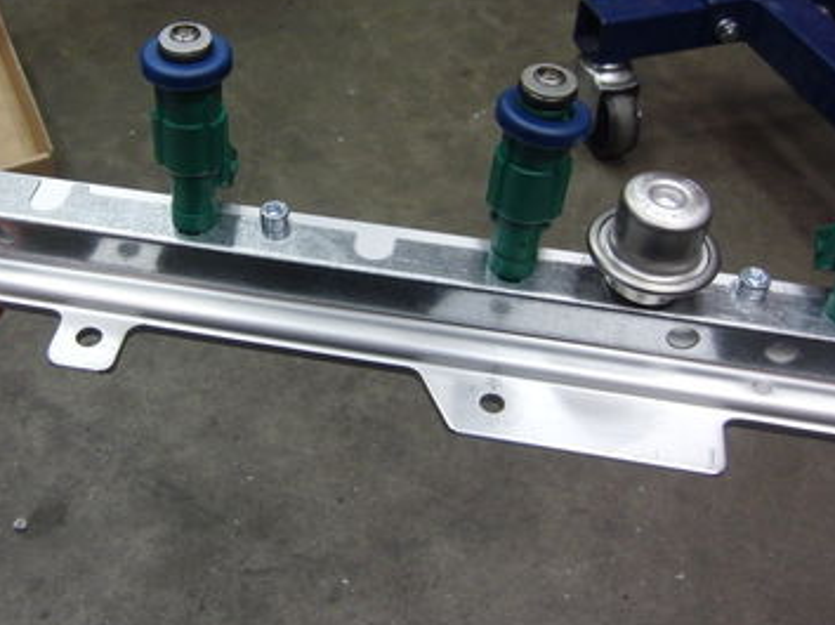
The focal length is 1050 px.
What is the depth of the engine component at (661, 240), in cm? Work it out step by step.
Edges: (655, 172), (655, 308)
Physical span ≈ 3.6 cm
Span in the image = 308 - 172 = 136 px
Distance from the camera = focal length * physical span / span in the image = 1050 * 3.6 / 136 = 27.8 cm
